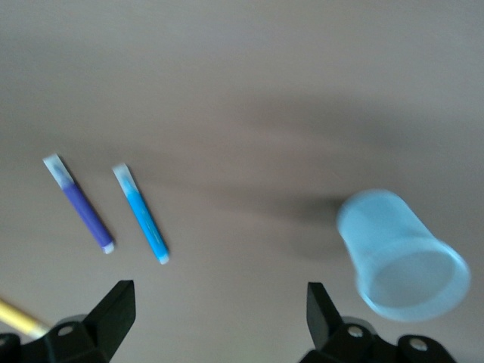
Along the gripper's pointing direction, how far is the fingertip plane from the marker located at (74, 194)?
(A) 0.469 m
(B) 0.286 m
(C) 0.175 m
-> C
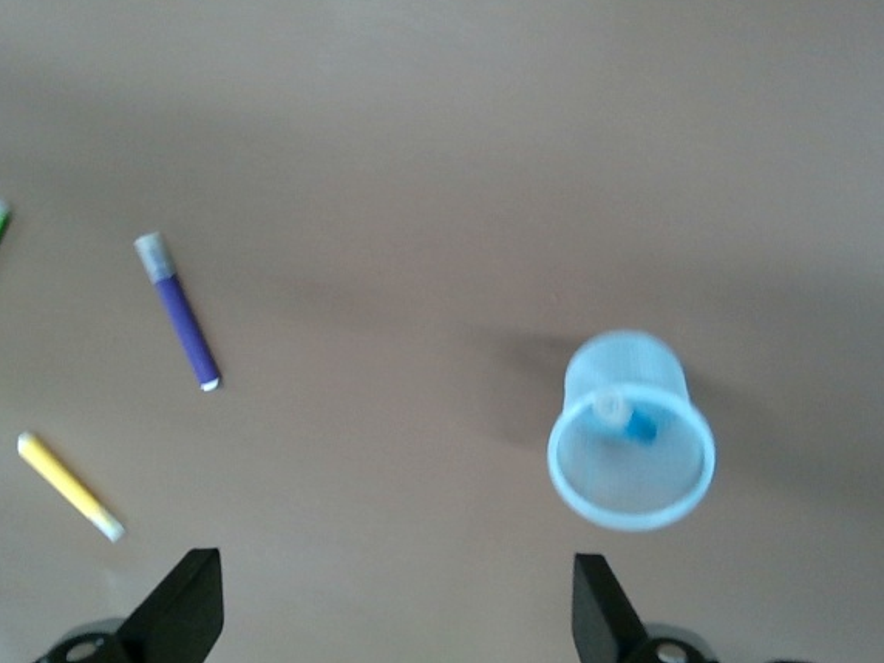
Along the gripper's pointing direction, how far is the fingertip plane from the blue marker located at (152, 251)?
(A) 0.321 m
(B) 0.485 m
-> A
